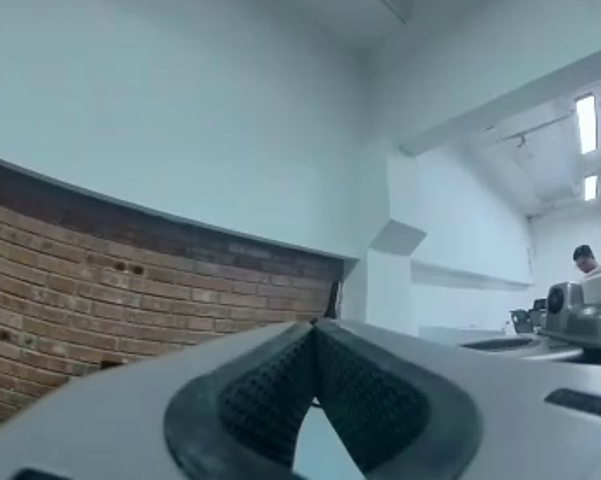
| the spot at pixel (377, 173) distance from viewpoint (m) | 1.4 |
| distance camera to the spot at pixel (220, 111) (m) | 1.1 |
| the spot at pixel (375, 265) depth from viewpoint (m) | 1.4 |
